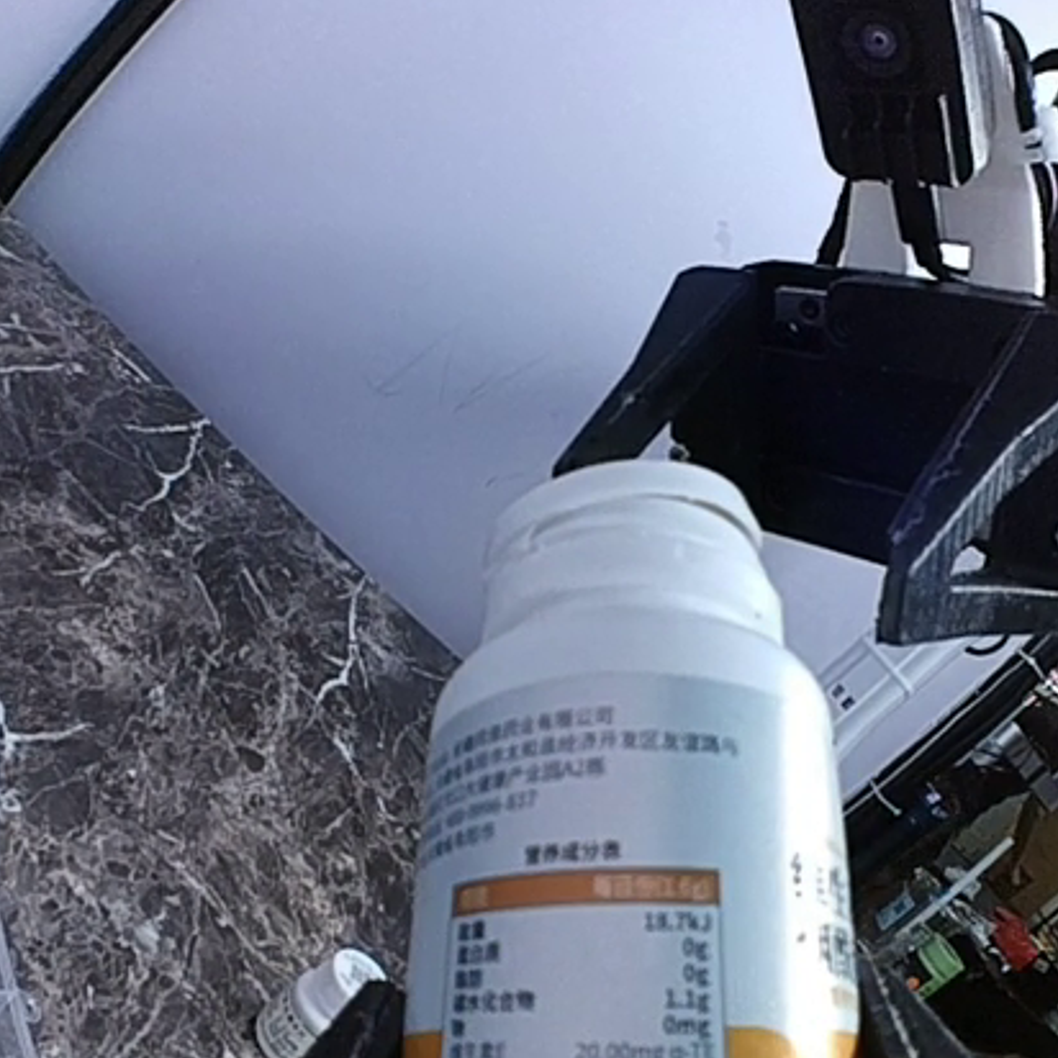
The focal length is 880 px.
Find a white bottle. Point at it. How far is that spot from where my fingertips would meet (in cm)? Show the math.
Where the fingertips would meet: at (631, 1017), depth ≈ 9.2 cm
White bottle: at (635, 943), depth ≈ 6.9 cm
Forward = object depth - fingertip depth = 6.9 - 9.2 = -2.3 cm
Right of the fingertips ≈ 0.0 cm
Down from the fingertips ≈ -2.1 cm
Total distance = sqrt(forward^2 + right^2 + down^2) = sqrt((-2.3)^2 + 0.0^2 + (-2.1)^2) = 3.1 cm
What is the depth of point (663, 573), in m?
0.101
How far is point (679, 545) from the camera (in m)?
0.105
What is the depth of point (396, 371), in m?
0.693
